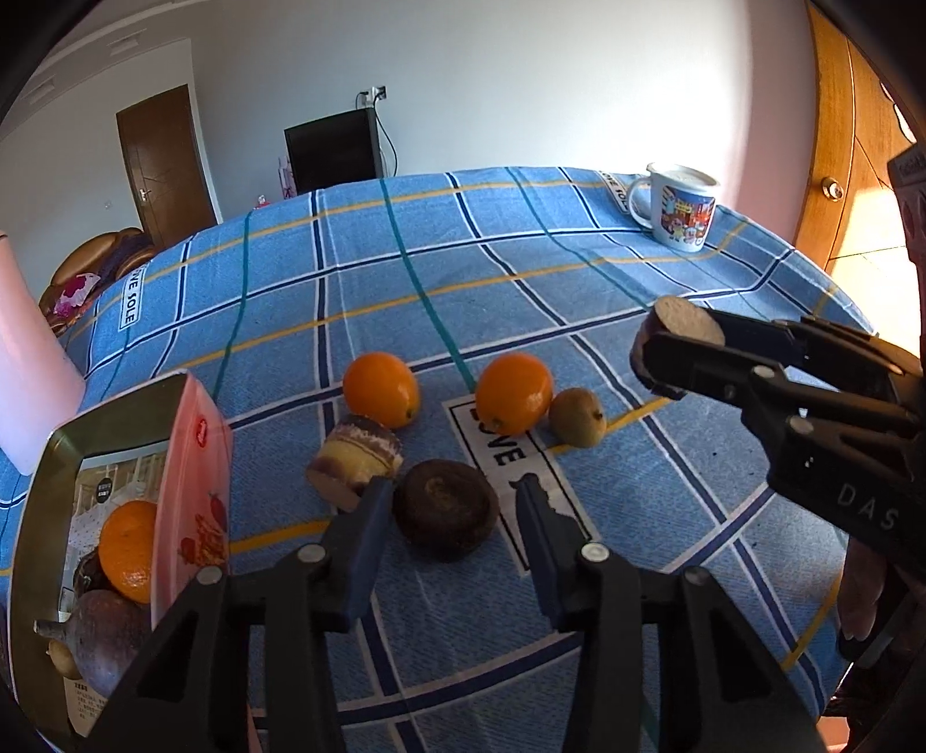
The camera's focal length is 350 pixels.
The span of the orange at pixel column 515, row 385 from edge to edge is 35 mm.
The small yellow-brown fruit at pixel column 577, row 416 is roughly 24 mm across.
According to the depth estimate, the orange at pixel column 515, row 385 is 152 mm from the camera.
